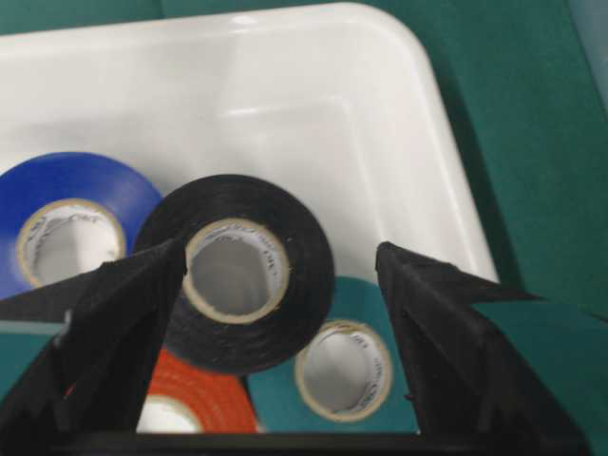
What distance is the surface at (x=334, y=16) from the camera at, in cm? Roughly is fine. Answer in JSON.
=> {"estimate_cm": 24}
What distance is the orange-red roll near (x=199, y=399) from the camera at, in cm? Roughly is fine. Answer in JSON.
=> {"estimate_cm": 22}
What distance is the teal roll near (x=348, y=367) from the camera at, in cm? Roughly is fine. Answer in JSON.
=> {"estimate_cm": 24}
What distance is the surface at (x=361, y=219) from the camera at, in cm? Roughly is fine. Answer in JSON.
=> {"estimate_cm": 27}
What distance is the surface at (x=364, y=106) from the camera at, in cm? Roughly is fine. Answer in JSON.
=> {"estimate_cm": 28}
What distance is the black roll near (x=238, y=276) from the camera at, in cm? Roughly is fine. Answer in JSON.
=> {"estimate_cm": 25}
